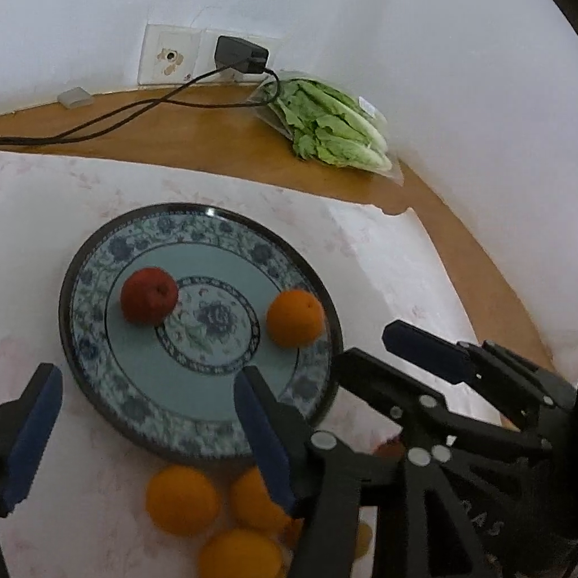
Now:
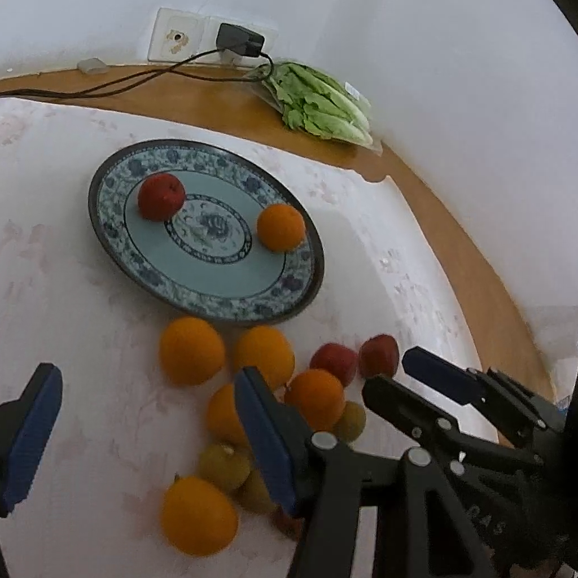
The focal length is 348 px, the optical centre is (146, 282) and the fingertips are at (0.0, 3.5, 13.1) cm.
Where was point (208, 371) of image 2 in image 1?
[200, 524]
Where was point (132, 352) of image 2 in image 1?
[117, 496]
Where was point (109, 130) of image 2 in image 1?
[92, 186]
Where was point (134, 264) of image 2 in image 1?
[116, 394]
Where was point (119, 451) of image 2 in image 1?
out of view
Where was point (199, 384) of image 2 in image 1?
[190, 536]
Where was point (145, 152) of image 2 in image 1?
[131, 226]
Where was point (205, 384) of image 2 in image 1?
[197, 536]
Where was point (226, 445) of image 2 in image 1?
out of view
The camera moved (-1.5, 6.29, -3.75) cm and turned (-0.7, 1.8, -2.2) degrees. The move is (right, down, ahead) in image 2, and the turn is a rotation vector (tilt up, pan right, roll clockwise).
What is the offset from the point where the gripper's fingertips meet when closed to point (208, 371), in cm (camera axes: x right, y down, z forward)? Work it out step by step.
In image 1: (200, 524)
Lens distortion: too large to triangulate
Depth ≈ 16.3 cm
Right of the camera ≈ 3.0 cm
Down from the camera ≈ 4.3 cm
From the fingertips = (right, down, depth) - fingertips = (3.0, 4.3, 16.3) - (0.0, 3.5, 13.1) = (3.0, 0.8, 3.2) cm
Is that point where the fingertips would close? no
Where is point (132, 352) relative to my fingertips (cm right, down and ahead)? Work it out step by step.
In image 1: (117, 496)
Lens distortion: too large to triangulate
Depth ≈ 18.2 cm
Right of the camera = (x - centre x) · depth / focal length = (132 - 146) · 18.2 / 348 = -0.7 cm
Down from the camera = (y - centre y) · depth / focal length = (352 - 282) · 18.2 / 348 = 3.7 cm
From the fingertips = (right, down, depth) - fingertips = (-0.7, 3.7, 18.2) - (0.0, 3.5, 13.1) = (-0.7, 0.2, 5.1) cm
Is that point where the fingertips would close? no
